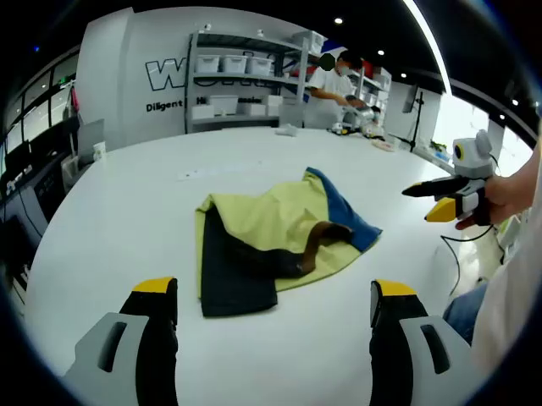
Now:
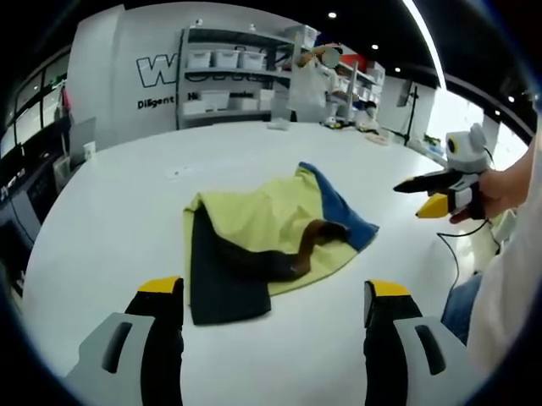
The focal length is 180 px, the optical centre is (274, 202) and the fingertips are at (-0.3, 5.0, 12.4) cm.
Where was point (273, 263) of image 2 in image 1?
[280, 261]
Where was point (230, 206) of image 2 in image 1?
[240, 208]
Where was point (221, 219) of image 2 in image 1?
[232, 219]
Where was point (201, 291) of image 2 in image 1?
[211, 285]
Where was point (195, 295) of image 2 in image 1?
[205, 289]
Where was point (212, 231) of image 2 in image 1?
[223, 230]
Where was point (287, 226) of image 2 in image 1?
[294, 227]
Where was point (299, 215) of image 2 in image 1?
[305, 217]
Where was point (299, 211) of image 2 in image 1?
[306, 214]
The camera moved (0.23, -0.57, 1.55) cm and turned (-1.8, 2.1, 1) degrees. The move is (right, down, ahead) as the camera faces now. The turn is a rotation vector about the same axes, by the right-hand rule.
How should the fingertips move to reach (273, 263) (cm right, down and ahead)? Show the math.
In image 1: (280, 261)
Lens distortion: small
Corrected for the turn = (280, 261) rotated by (1.8, -2.1, -1) degrees = (274, 255)
Parallax in y = 255 - 263 = -8 px, too small to triangulate
Depth ~ 20.4 cm
Right of the camera ~ -0.1 cm
Down from the camera ~ 7.2 cm
From the fingertips = (right, down, depth) - fingertips = (-0.1, 7.2, 20.4) - (-0.3, 5.0, 12.4) = (0.2, 2.2, 8.0) cm
Would the fingertips close on that exact spot? no
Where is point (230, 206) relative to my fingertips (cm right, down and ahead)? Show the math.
In image 1: (240, 208)
Lens distortion: small
Corrected for the turn = (240, 208) rotated by (1.8, -2.1, -1) degrees = (233, 203)
Parallax in x = 233 - 230 = 3 px, too small to triangulate
Depth ~ 26.4 cm
Right of the camera = (x - centre x) * depth / focal length = (230 - 274) * 26.4 / 180 = -6.5 cm
Down from the camera = (y - centre y) * depth / focal length = (206 - 202) * 26.4 / 180 = 0.6 cm
From the fingertips = (right, down, depth) - fingertips = (-6.5, 0.6, 26.4) - (-0.3, 5.0, 12.4) = (-6.2, -4.4, 14.0) cm
Would the fingertips close on that exact spot? no
